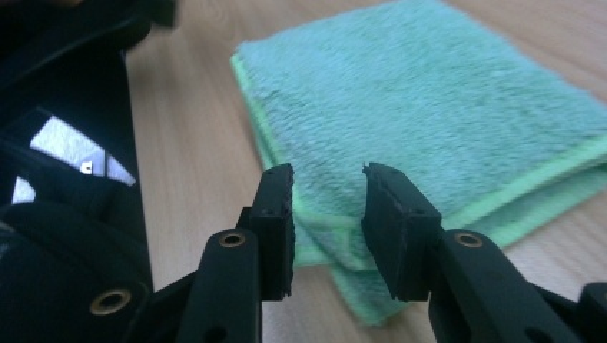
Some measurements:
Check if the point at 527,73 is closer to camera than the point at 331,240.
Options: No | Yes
No
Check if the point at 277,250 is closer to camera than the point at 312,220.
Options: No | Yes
Yes
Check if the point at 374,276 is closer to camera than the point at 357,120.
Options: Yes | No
Yes
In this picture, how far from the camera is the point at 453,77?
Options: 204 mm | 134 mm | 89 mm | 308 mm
134 mm
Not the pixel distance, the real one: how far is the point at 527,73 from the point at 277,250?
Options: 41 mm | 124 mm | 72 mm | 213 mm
124 mm
